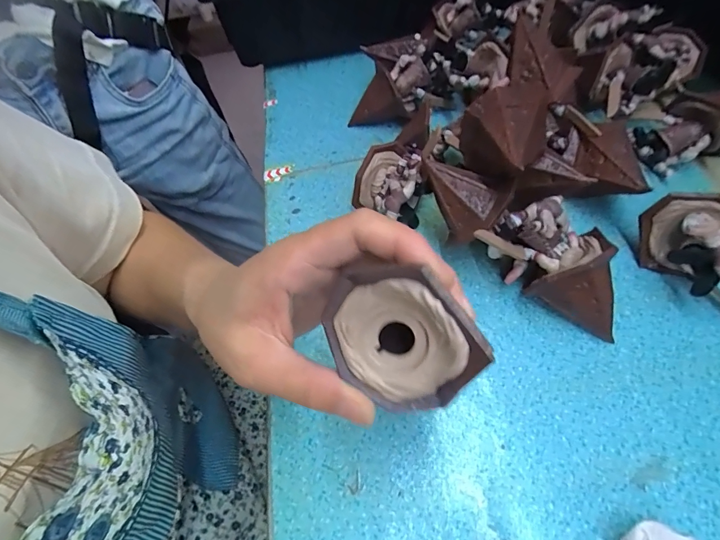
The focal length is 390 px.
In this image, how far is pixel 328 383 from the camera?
16.4cm

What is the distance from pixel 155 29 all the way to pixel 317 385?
1.459ft

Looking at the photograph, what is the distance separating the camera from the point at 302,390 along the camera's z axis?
0.548 ft

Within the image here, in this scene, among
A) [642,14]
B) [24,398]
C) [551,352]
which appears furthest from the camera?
[642,14]

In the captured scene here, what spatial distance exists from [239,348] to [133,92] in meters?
0.384

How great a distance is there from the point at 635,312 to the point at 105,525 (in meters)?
0.347

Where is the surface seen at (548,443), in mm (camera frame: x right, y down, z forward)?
(115, 106, 239)

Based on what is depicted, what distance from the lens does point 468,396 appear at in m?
0.259

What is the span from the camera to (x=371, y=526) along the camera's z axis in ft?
0.734

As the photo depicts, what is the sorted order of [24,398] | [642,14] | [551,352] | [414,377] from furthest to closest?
[642,14] > [551,352] > [24,398] > [414,377]

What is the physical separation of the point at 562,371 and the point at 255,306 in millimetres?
209

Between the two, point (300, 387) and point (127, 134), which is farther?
point (127, 134)

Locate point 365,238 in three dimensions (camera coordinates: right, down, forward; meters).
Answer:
(0.002, -0.012, 0.155)

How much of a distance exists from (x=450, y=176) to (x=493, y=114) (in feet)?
0.158

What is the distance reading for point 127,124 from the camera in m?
0.423

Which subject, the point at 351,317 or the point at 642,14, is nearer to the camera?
the point at 351,317

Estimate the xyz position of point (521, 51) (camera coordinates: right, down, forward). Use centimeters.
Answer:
(12.9, -17.5, 31.3)

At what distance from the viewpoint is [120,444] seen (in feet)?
0.604

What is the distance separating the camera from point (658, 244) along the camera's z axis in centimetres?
29.0

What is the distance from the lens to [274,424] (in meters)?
0.261

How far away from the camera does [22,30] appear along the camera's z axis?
0.333 meters

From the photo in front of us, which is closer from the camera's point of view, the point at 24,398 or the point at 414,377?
the point at 414,377

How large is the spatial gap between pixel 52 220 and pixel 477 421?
0.957ft
